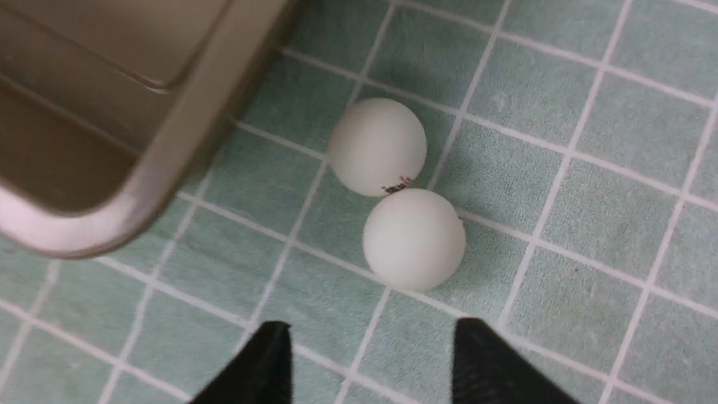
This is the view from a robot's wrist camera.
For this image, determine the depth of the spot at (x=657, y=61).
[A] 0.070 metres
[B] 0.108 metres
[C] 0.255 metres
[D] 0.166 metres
C
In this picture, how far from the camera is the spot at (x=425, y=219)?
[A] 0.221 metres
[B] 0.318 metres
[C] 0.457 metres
A
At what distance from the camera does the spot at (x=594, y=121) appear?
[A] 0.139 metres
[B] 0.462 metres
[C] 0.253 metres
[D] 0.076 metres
C
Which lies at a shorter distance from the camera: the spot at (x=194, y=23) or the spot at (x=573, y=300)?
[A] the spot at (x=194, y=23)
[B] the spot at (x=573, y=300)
B
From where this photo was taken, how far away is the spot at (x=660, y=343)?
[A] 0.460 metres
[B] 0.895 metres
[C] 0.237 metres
C
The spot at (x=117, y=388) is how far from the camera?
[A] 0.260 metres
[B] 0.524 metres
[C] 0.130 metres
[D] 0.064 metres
A
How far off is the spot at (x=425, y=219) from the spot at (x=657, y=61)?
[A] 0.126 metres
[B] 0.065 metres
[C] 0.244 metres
A
